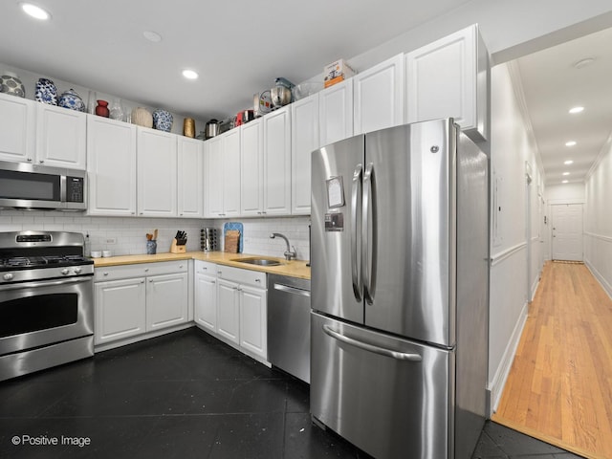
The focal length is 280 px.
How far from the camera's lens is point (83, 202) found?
292 cm

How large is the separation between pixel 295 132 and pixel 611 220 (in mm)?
5607

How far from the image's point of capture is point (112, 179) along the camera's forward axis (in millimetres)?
3119

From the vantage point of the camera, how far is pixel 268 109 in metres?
3.05

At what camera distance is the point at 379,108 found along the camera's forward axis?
2.06 m

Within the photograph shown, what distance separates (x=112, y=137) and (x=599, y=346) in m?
5.64

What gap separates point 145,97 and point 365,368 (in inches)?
147

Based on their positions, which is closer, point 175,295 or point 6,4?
point 6,4

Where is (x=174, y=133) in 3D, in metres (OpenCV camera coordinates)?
(-1.78, -1.30, 3.85)

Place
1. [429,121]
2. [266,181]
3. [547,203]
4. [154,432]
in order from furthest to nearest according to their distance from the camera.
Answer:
1. [547,203]
2. [266,181]
3. [154,432]
4. [429,121]

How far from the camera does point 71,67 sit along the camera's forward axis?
2754mm

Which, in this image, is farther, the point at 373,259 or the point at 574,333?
the point at 574,333

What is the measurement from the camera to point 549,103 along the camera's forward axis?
11.7ft

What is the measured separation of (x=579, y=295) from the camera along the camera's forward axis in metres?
5.07

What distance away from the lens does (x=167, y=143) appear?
355 centimetres

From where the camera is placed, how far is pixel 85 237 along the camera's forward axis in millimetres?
3172

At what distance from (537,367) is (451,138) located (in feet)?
8.50

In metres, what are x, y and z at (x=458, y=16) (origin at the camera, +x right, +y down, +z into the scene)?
(1.05, -1.47, 1.96)

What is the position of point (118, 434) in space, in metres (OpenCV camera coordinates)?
(-1.13, 1.24, 1.71)

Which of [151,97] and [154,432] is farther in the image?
[151,97]

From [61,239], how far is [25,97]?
144 centimetres

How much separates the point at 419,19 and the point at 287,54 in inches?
42.7

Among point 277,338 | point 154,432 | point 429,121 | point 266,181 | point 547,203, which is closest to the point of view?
point 429,121
